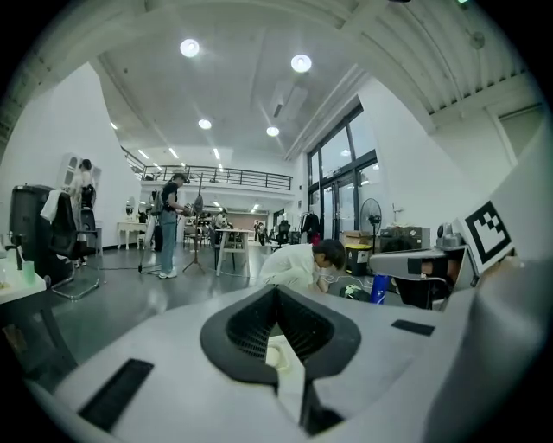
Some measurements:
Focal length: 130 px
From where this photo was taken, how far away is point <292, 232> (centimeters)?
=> around 551.0 centimeters
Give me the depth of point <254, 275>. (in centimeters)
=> around 208.4 centimeters
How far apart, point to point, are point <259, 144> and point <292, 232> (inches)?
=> around 181.3 inches
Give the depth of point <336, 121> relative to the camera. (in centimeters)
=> around 362.2 centimeters
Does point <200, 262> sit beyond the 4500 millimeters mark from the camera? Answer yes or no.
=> no
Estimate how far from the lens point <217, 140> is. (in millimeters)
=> around 5578 millimeters
